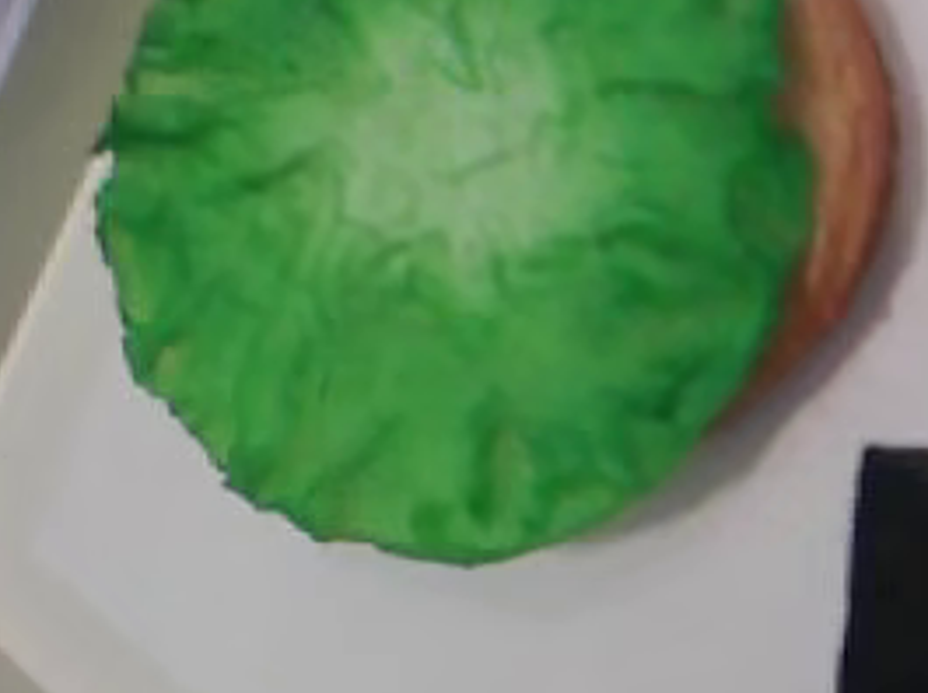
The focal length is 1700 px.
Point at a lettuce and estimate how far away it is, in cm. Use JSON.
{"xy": [453, 264], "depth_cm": 22.7}
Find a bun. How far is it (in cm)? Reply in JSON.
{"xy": [842, 113], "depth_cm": 23.2}
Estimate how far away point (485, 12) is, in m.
0.23
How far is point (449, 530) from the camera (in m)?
0.23
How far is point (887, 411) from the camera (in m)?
0.24
